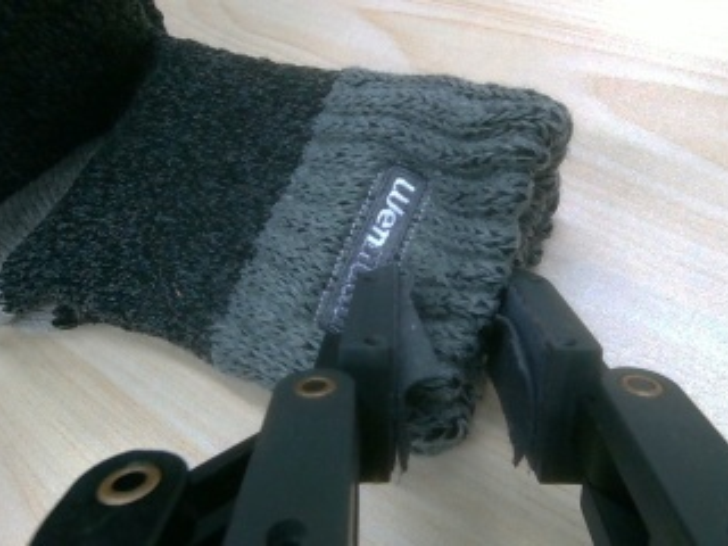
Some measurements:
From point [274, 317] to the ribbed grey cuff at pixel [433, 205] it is 4 cm.
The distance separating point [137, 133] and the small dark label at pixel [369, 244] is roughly 9 cm.
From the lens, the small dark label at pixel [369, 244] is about 10 cm away.
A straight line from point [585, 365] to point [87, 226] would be 14 cm long.
